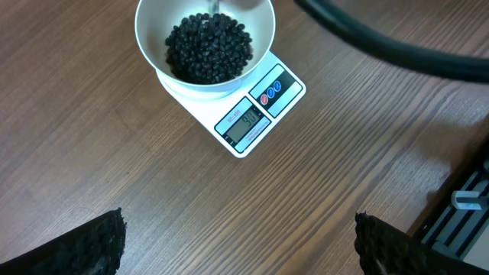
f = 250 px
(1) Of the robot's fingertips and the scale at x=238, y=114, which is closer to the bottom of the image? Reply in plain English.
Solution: The robot's fingertips are nearer the bottom of the image than the scale at x=238, y=114.
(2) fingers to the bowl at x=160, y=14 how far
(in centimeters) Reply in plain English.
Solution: Around 32.3 centimeters, I'd say.
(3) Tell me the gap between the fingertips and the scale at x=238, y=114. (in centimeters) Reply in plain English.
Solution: roughly 27.4 centimeters
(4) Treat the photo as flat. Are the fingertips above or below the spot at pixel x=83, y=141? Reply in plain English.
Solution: The fingertips appear below the spot at pixel x=83, y=141 in the photo.
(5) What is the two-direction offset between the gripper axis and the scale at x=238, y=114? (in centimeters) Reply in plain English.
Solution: The gripper should go 0.9 centimeters left and 5.6 centimeters down.
